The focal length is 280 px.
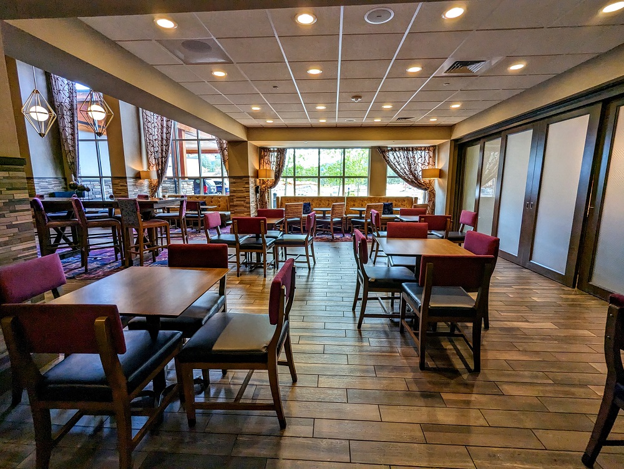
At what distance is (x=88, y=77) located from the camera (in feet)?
10.1

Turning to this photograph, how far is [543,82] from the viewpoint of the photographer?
4023mm

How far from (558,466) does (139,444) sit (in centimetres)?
209

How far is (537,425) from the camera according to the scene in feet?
5.23

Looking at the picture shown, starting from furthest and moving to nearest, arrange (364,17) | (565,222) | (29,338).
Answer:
1. (565,222)
2. (364,17)
3. (29,338)

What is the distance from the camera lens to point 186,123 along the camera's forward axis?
555 cm

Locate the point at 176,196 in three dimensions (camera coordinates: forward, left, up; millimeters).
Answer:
(9398, 4519, 1257)

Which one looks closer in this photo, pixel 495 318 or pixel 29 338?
pixel 29 338

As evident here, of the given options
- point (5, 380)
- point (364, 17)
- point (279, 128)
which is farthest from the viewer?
point (279, 128)

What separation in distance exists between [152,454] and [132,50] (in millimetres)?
3807

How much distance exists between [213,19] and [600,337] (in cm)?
446

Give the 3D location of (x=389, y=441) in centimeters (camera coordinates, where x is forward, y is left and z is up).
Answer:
(149, -41, -109)

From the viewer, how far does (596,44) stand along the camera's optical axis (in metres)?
2.91

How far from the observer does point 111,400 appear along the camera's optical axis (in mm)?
1210

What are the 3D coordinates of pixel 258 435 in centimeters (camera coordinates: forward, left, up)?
(153, 29, -109)

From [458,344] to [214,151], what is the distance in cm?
984

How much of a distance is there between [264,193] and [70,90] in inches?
262

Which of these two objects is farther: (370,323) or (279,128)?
(279,128)

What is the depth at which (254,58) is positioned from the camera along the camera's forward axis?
331 centimetres

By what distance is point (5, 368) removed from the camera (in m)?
1.81

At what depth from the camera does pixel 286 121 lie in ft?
22.0

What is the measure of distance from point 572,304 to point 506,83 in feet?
10.3

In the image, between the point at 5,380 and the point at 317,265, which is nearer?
the point at 5,380
